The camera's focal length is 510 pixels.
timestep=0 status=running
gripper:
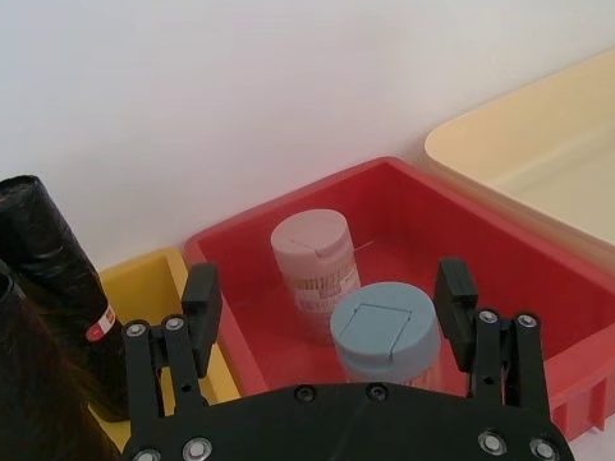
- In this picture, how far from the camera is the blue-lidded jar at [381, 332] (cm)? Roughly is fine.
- approx. 23 centimetres
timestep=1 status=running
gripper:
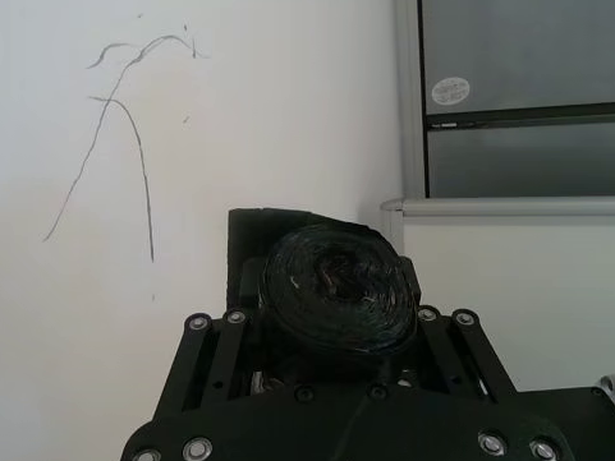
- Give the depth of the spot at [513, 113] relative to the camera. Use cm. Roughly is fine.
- approx. 103 centimetres
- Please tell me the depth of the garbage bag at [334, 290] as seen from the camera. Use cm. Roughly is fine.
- approx. 15 centimetres
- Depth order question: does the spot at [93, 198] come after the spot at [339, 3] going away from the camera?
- no
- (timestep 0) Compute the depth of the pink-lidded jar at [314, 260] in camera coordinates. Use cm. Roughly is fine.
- approx. 31 centimetres
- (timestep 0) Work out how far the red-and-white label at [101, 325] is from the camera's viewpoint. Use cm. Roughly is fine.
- approx. 28 centimetres
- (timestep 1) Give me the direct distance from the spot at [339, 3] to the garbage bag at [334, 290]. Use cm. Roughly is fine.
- approx. 60 centimetres
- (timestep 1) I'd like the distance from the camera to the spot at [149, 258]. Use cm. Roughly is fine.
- approx. 37 centimetres
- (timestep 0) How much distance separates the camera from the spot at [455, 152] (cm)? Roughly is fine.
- approx. 44 centimetres
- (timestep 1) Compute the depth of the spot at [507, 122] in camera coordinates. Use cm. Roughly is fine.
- approx. 103 centimetres
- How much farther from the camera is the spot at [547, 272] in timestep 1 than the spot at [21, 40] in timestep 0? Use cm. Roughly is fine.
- 47 centimetres
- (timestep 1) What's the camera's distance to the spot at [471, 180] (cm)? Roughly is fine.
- approx. 109 centimetres
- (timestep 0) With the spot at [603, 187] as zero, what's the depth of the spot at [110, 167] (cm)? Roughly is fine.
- approx. -13 centimetres
